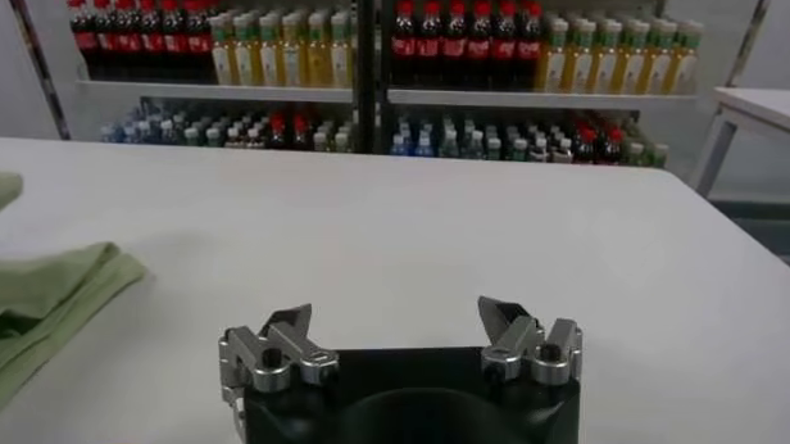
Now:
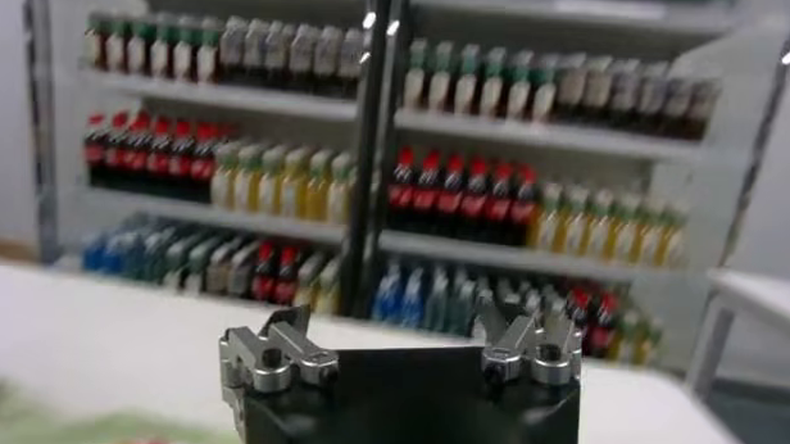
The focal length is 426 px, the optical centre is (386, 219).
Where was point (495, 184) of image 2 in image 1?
[500, 23]
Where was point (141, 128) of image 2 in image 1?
[126, 7]
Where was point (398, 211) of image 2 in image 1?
[403, 63]
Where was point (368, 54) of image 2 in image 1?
out of view
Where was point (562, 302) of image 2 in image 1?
[568, 141]
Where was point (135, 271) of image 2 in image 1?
hidden
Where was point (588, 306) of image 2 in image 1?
[593, 141]
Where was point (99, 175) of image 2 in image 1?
[96, 63]
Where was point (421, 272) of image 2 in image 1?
[430, 128]
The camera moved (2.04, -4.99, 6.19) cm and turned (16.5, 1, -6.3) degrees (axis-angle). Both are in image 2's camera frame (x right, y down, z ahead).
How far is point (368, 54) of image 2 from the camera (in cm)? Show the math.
Same point in image 1: out of view, so can't triangulate
Estimated depth ≈ 106.7 cm
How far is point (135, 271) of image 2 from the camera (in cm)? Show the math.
Same point in image 1: hidden, so can't triangulate
Estimated depth ≈ 134.6 cm
